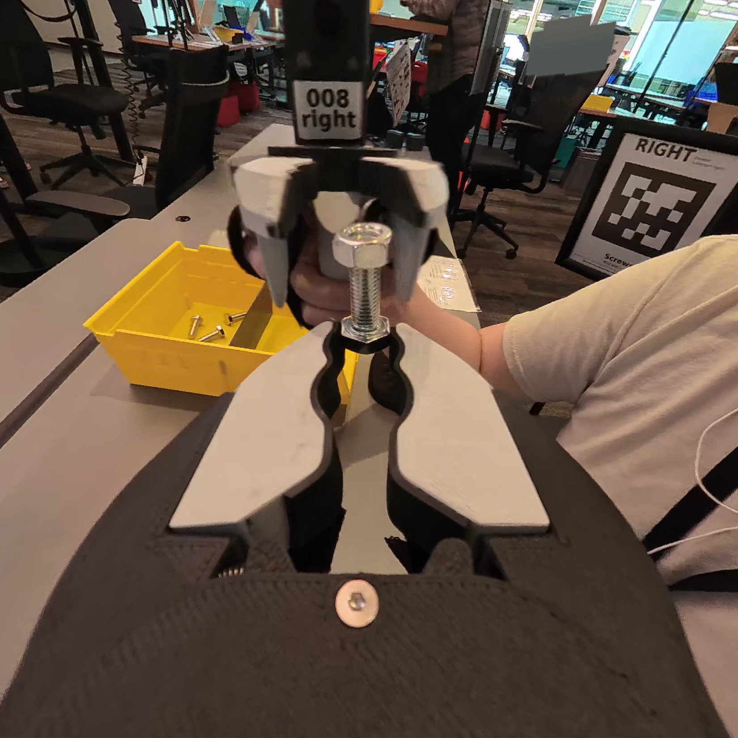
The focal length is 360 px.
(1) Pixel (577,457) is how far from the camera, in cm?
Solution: 35.0cm.
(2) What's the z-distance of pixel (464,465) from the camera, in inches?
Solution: 3.0in.
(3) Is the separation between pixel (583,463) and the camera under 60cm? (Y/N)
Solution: Y.
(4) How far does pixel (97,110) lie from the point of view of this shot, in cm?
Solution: 204.8cm.
